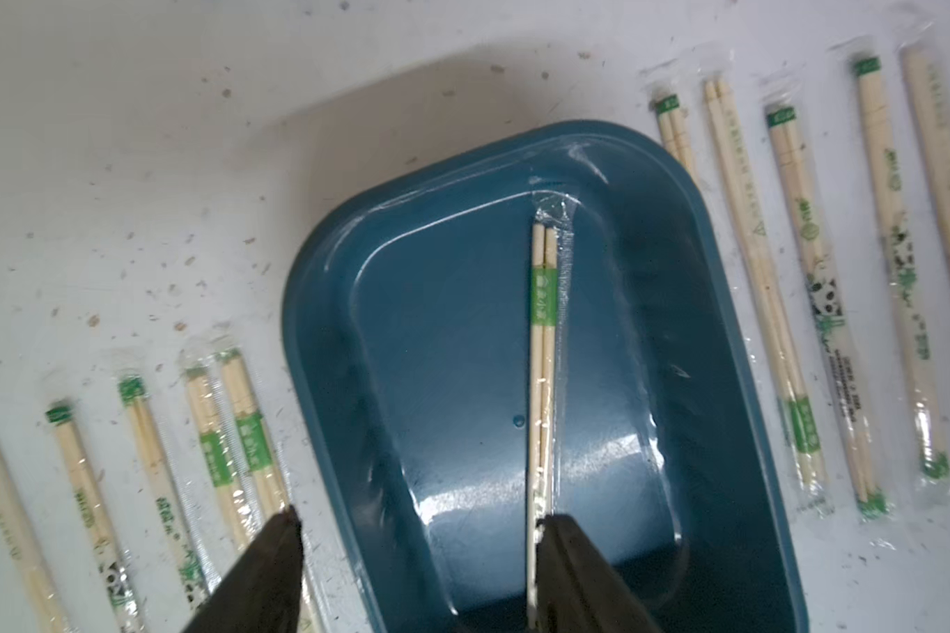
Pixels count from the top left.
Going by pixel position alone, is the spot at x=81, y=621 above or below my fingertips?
Below
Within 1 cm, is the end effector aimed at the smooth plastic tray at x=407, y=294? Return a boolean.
False
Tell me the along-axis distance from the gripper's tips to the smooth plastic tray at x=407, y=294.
~5.6 in
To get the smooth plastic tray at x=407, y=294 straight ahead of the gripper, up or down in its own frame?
Down
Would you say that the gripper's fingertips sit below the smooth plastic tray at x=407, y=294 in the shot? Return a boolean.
True
